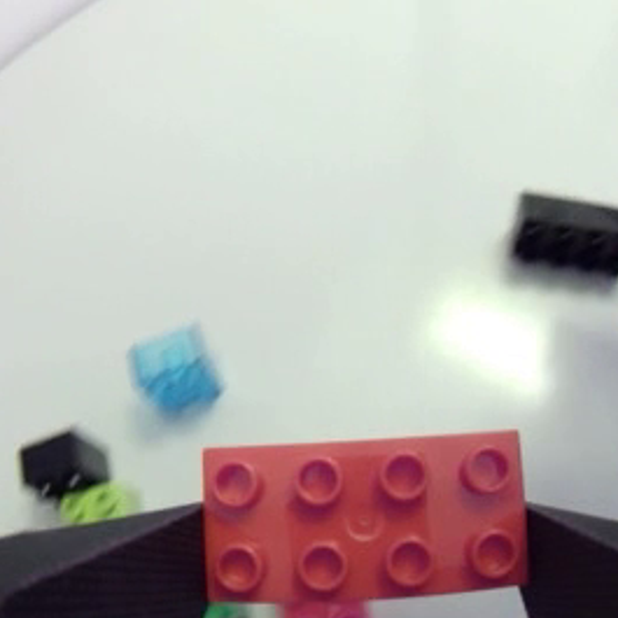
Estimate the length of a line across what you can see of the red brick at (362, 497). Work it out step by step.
Real size: about 3.4 cm
Opposite edges: (359, 439), (369, 597)
Size in pixels = sqrt((369 - 359)^2 + (597 - 439)^2) = 158 px
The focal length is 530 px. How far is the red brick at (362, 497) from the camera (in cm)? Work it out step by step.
Depth = focal length * real size / size in pixels = 530 * 3.4 / 158 = 11.4 cm
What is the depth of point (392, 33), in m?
0.354
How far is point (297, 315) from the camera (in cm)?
24.6
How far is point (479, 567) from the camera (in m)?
0.104
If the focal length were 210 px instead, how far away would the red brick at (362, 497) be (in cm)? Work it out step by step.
Depth = focal length * real size / size in pixels = 210 * 3.4 / 158 = 4.5 cm
